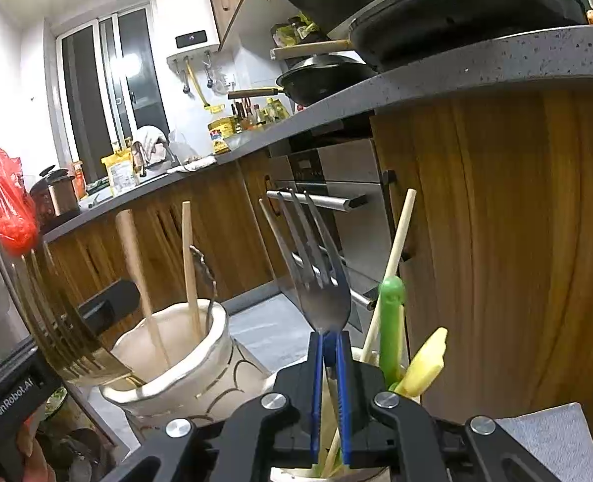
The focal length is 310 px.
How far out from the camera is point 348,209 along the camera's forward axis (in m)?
0.536

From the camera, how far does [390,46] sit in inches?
11.84

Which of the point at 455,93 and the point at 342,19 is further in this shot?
the point at 342,19

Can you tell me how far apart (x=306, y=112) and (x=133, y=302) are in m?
0.515

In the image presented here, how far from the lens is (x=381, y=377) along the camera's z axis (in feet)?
0.291

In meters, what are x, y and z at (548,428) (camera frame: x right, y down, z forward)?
(0.191, 0.141, 0.139)

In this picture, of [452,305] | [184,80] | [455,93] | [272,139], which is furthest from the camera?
[184,80]

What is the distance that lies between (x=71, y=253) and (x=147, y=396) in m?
1.501

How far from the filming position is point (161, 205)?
1332 millimetres

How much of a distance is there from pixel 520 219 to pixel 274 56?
61.3cm

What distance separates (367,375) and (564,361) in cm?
33.6

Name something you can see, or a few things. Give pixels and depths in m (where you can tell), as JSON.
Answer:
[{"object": "green utensil", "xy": [391, 325]}, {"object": "grey cloth", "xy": [558, 444], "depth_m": 0.122}, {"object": "gold slotted utensil", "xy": [58, 320]}, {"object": "silver fork", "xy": [318, 280]}]

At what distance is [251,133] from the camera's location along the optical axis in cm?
156.3

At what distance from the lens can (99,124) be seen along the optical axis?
1.674 meters

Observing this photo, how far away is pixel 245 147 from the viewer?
3.586ft

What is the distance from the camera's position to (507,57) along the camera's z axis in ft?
0.600

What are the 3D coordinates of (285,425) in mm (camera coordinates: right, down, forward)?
(-4, 50, 72)

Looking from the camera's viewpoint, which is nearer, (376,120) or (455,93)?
(455,93)
